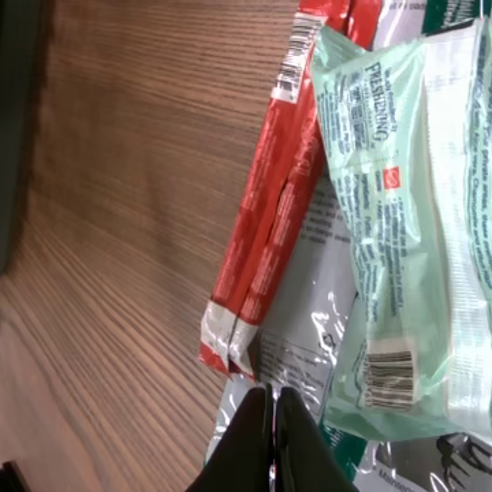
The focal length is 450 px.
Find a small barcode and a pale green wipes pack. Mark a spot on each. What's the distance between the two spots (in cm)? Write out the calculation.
Small barcode: pixel (388, 368), depth ≈ 11.8 cm
Pale green wipes pack: pixel (470, 360), depth ≈ 11.0 cm
Offset in the image plane ≈ 1.9 cm
Depth offset = 11.8 - 11.0 = 0.8 cm
Straight-line distance = √(offset in the image plane² + depth offset²) = √(1.9² + 0.8²) = 2.1 cm
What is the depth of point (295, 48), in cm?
16.2
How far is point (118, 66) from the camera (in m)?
0.280
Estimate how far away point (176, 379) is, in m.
0.242
